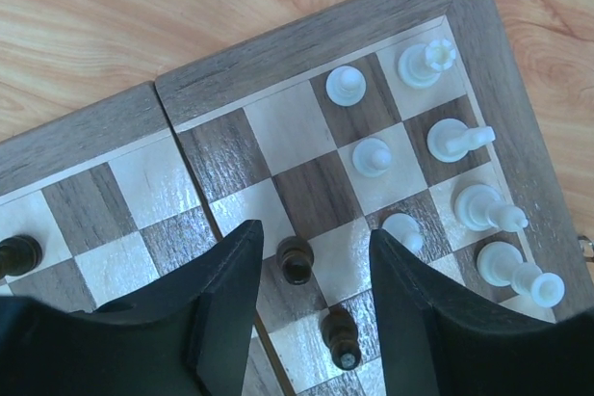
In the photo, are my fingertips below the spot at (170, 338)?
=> No.
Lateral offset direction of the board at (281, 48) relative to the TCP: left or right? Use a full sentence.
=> To reach the board at (281, 48), the hand has to go left.
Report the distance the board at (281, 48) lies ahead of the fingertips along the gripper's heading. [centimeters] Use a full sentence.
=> Looking down the gripper's axis, the fingertips are behind the board at (281, 48) by 6.7 cm.
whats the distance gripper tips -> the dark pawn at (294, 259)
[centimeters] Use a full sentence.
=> The Euclidean distance from the gripper fingertips to the dark pawn at (294, 259) is 1.3 cm.
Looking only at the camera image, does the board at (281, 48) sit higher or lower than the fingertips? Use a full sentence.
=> The board at (281, 48) is higher in the camera image.
